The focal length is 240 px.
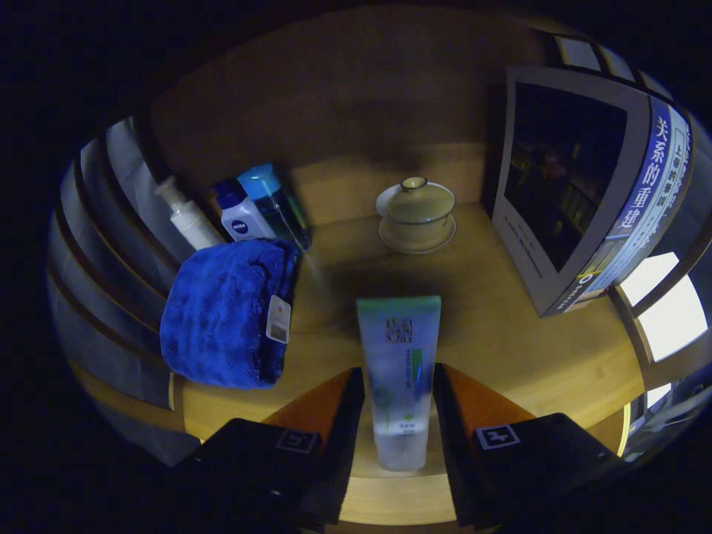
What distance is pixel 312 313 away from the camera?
12.33 inches

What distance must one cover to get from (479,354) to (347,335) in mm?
154

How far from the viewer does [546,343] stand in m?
0.195

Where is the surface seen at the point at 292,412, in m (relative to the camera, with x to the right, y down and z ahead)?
(-0.032, 0.074, 0.089)

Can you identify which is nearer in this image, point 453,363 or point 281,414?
point 281,414

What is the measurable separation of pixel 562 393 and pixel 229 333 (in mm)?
383

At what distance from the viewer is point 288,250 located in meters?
0.342

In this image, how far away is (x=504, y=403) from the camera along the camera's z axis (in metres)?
0.077

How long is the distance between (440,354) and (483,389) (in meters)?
0.146

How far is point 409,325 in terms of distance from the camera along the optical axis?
0.111 metres

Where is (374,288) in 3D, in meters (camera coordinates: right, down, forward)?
(0.024, 0.032, 0.315)

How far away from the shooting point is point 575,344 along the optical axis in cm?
17.8

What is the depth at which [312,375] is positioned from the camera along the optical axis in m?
0.256

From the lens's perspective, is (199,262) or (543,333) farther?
(199,262)

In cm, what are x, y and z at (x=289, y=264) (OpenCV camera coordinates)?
(-9.4, -0.5, 33.4)

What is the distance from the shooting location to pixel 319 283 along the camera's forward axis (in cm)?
34.3

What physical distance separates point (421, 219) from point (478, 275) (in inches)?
4.35

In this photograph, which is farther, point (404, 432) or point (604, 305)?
point (604, 305)

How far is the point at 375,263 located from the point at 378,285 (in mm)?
41

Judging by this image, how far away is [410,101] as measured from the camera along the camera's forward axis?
0.750ft

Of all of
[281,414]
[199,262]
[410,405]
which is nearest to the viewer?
[281,414]

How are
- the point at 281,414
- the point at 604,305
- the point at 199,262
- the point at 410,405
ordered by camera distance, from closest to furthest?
the point at 281,414 < the point at 410,405 < the point at 604,305 < the point at 199,262

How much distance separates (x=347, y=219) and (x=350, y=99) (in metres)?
0.235
